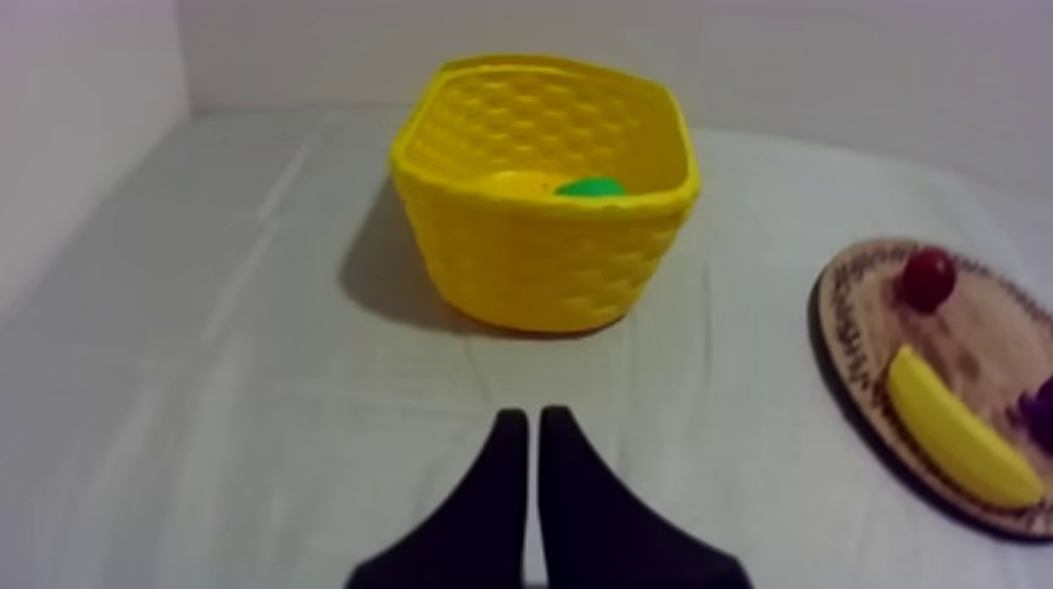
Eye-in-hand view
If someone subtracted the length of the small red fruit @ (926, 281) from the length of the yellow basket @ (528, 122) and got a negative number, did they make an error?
Yes.
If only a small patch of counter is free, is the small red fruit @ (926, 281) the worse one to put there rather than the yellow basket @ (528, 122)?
No.
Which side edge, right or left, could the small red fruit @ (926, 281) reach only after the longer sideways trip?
Left.
